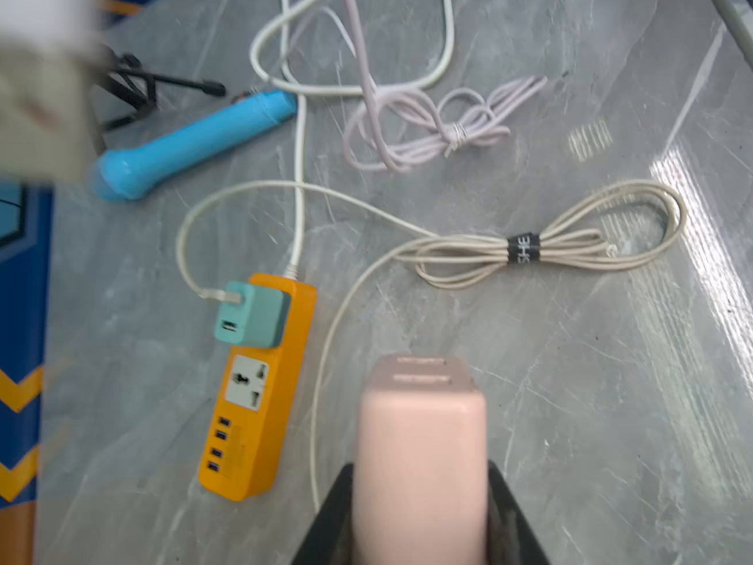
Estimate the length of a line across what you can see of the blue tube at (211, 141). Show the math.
Real span ≈ 22.7 cm
Edge pixels: (93, 186), (296, 109)
Apparent span = √((296 − 93)² + (186 − 109)²) = 217 px
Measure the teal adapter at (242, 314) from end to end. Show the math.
Real span ≈ 4.6 cm
Edge pixels: (219, 309), (284, 323)
Apparent span = √((284 − 219)² + (323 − 309)²) = 66 px
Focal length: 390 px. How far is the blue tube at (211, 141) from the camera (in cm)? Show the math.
Depth = focal length × real span ÷ apparent span = 390 × 22.7 ÷ 217 = 40.8 cm
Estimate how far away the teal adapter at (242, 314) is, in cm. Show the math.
Depth = focal length × real span ÷ apparent span = 390 × 4.6 ÷ 66 = 27.2 cm
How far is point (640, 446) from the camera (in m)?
0.241
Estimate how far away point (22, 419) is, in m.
0.430
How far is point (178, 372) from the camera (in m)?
0.368
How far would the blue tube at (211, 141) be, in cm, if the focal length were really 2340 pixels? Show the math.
Depth = focal length × real span ÷ apparent span = 2340 × 22.7 ÷ 217 = 244.8 cm
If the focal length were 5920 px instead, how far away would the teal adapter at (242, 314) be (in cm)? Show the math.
Depth = focal length × real span ÷ apparent span = 5920 × 4.6 ÷ 66 = 412.6 cm
